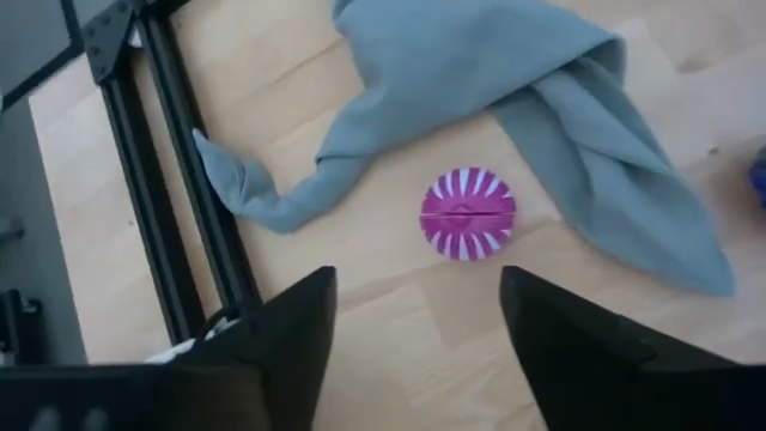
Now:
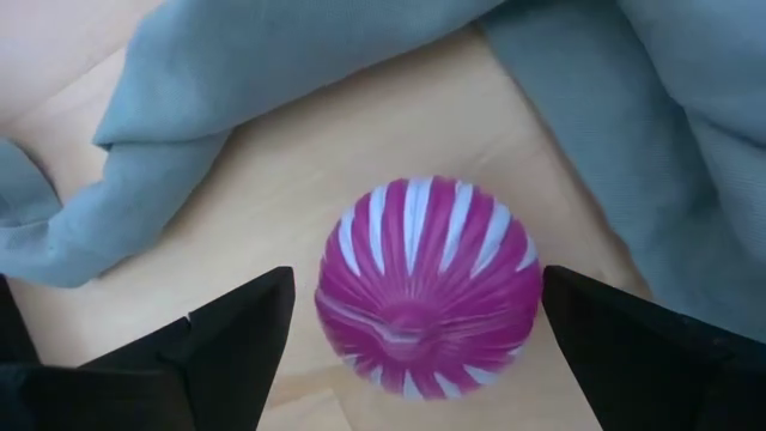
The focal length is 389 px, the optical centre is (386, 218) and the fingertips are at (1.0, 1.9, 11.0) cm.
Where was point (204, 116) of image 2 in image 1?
[369, 143]
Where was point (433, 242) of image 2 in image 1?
[471, 185]
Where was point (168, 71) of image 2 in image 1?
[358, 125]
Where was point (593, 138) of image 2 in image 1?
[539, 154]
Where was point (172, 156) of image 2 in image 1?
[349, 163]
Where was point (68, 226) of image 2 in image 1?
[296, 196]
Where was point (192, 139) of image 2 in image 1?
[361, 154]
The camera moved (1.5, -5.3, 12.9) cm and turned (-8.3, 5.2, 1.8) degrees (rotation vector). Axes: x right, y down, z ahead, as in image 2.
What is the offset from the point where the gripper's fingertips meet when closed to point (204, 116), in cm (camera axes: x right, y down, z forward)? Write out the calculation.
Same point in image 1: (369, 143)
Lens distortion: small
With the camera's turn undone = (369, 143) rotated by (8.3, -5.2, -1.8) degrees = (329, 83)
Shift in x = 329 - 204 = 125 px
Pixels from centre = 329 - 386 = -57 px
Depth = (focal length * move right - pixels from centre * move ahead) / shift = (389 * 1.5 - (-57) * 12.9) / 125 = (583.5 - (-735.3)) / 125 = 1318.8 / 125 = 10.6 cm
Right of the camera = (x - centre x) * depth / focal length = (204 - 386) * 10.6 / 389 = -5.0 cm
Down from the camera = (y - centre y) * depth / focal length = (116 - 218) * 10.6 / 389 = -2.8 cm
Offset = (right, down, depth) - fingertips = (-5.0, -2.8, 10.6) - (1.0, 1.9, 11.0) = (-6.0, -4.7, -0.4) cm
Between the fingers? no
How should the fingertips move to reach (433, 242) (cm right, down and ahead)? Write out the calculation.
Same point in image 1: (471, 185)
Lens distortion: small
With the camera's turn undone = (471, 185) rotated by (8.3, -5.2, -1.8) degrees = (434, 126)
Shift in y = 126 - 242 = -116 px
Pixels from centre = 126 - 218 = -92 px
Depth = (focal length * move down - pixels from centre * move ahead) / shift = (389 * (-5.3) - (-92) * 12.9) / (-116) = (-2061.7 - (-1186.8)) / (-116) = -874.9 / (-116) = 7.5 cm
Right of the camera = (x - centre x) * depth / focal length = (433 - 386) * 7.5 / 389 = 0.9 cm
Down from the camera = (y - centre y) * depth / focal length = (242 - 218) * 7.5 / 389 = 0.5 cm
Offset = (right, down, depth) - fingertips = (0.9, 0.5, 7.5) - (1.0, 1.9, 11.0) = (-0.1, -1.4, -3.5) cm
Between the fingers? no
